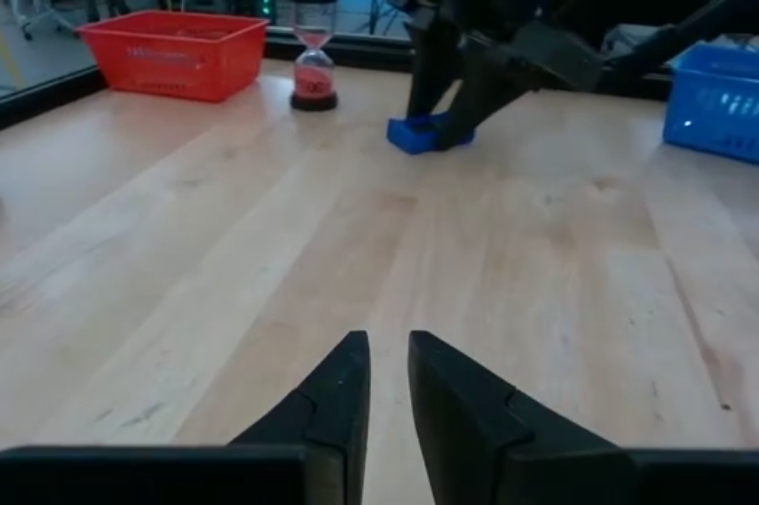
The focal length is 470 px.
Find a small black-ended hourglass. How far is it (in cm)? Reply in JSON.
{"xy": [313, 98], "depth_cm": 42.1}
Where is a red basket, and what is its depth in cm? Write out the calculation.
Pixel: (182, 55)
Edge pixels: (90, 48), (259, 62)
Apparent span = √((259 − 90)² + (62 − 48)²) = 170 px
Actual span ≈ 15.9 cm
Distance from the camera = focal length × actual span ÷ apparent span = 470 × 15.9 ÷ 170 = 44.0 cm
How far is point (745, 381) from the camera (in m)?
0.184
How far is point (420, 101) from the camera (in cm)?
37.2
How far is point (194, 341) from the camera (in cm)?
19.8
